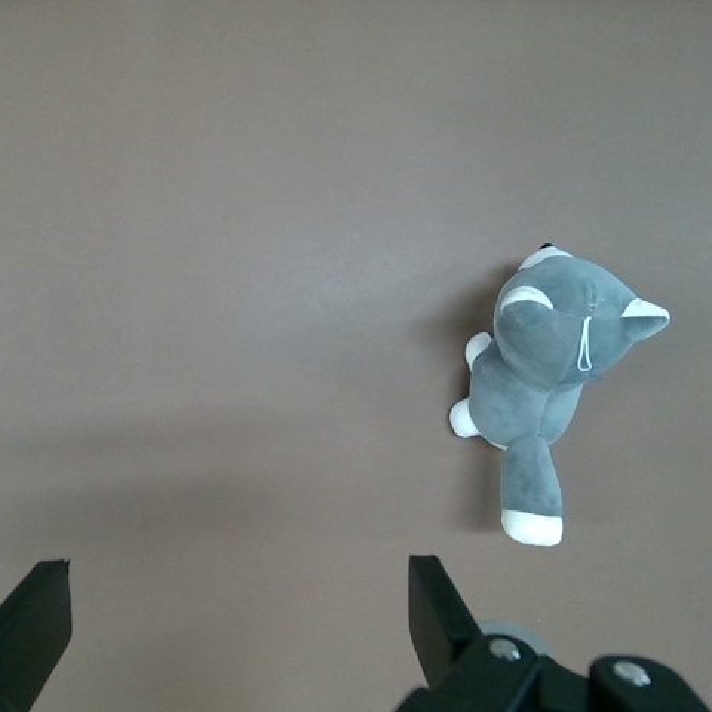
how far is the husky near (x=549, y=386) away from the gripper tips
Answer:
Approximately 42.5 centimetres.
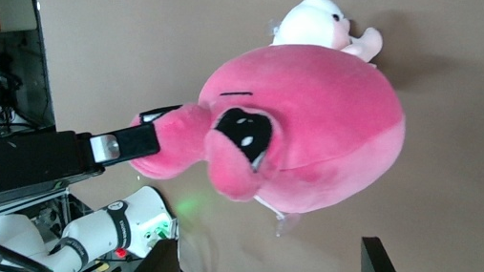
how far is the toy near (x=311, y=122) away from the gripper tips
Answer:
Approximately 9.2 centimetres.
